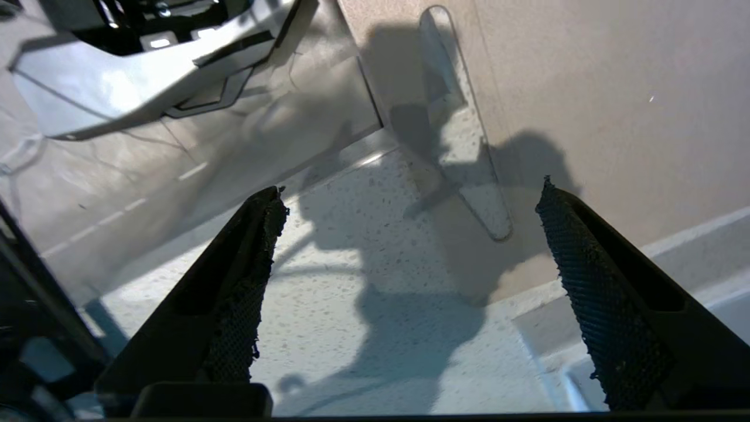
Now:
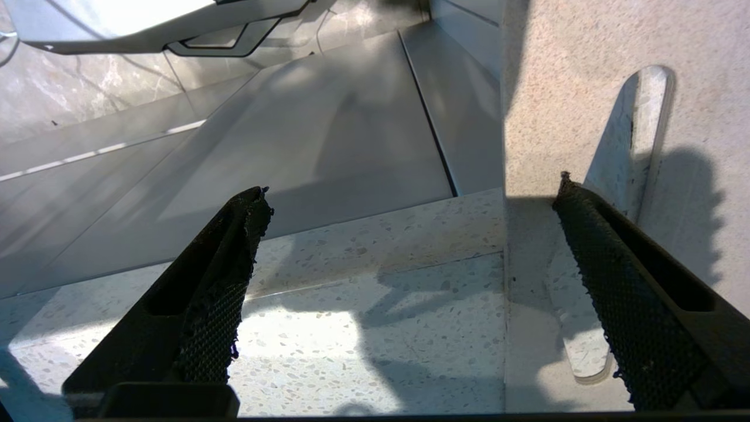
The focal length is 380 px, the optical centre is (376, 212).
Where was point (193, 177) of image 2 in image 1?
[203, 197]
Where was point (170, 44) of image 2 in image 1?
[167, 111]
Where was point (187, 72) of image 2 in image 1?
[186, 134]
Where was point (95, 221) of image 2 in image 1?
[134, 245]
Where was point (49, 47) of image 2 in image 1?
[70, 136]
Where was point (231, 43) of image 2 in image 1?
[217, 99]
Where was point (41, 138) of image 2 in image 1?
[73, 220]
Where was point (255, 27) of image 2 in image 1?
[234, 80]
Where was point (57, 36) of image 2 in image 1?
[75, 125]
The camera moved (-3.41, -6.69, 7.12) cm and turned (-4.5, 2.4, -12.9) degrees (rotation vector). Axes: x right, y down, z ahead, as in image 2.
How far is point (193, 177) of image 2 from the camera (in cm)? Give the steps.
In image 1: (203, 197)
Lens distortion: small
With the camera's turn undone = (203, 197) rotated by (4.5, -2.4, 12.9) degrees = (193, 125)
Shift in y = 125 − 177 = -52 px
Pixels from centre = 125 − 212 = -87 px
Depth = (focal length × move down − pixels from centre × move ahead) / shift = (380 × (-6.69) − (-87) × 7.12) / (-52) = (-2542.2 − (-619.44)) / (-52) = -1922.76 / (-52) = 37.0 cm
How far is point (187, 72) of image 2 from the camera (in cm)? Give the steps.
In image 1: (186, 134)
Lens distortion: small
With the camera's turn undone = (186, 134) rotated by (4.5, -2.4, 12.9) degrees = (188, 56)
Shift in y = 56 − 72 = -16 px
Pixels from centre = 56 − 212 = -156 px
Depth = (focal length × move down − pixels from centre × move ahead) / shift = (380 × (-6.69) − (-156) × 7.12) / (-16) = (-2542.2 − (-1110.72)) / (-16) = -1431.48 / (-16) = 89.5 cm
